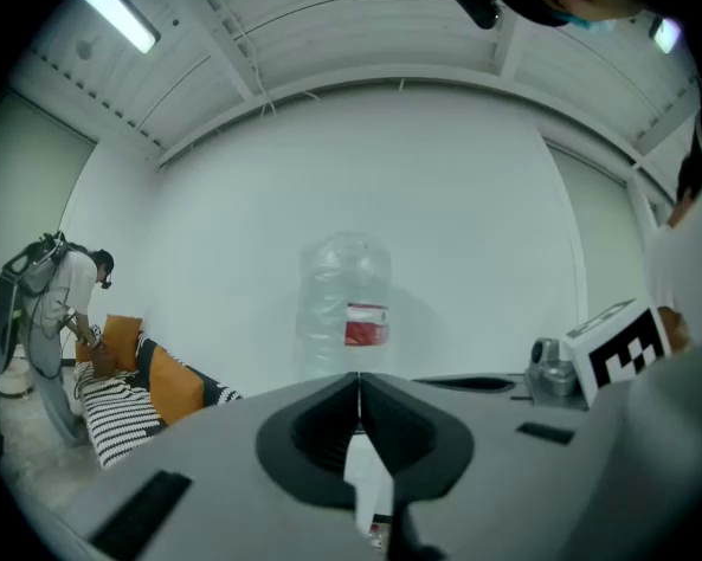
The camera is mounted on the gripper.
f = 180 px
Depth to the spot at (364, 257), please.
43.3 centimetres
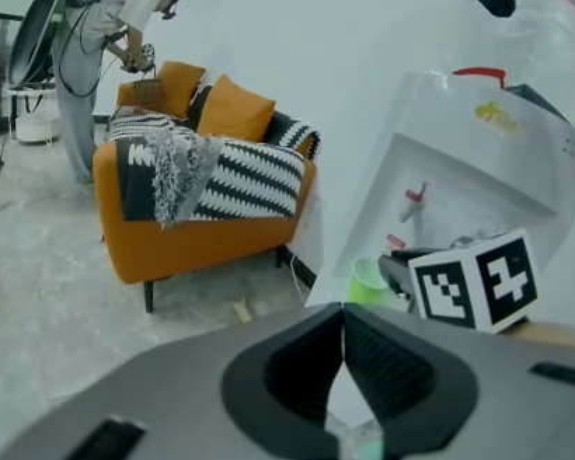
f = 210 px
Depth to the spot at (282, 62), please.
83.6 centimetres
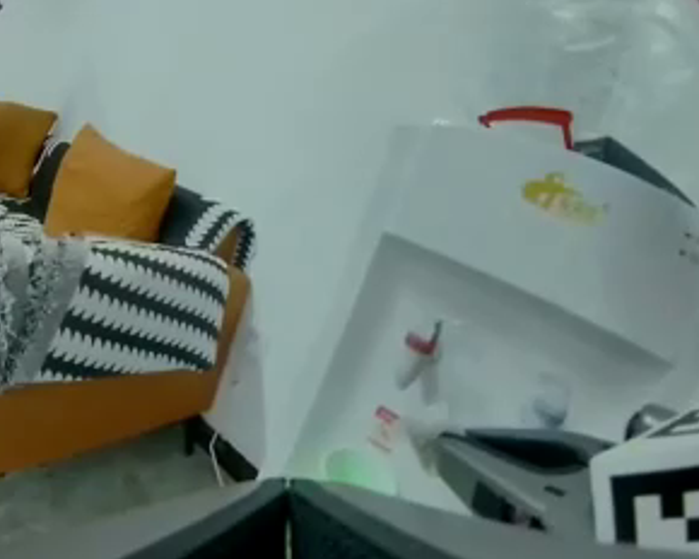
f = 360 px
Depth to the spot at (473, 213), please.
27.3 centimetres
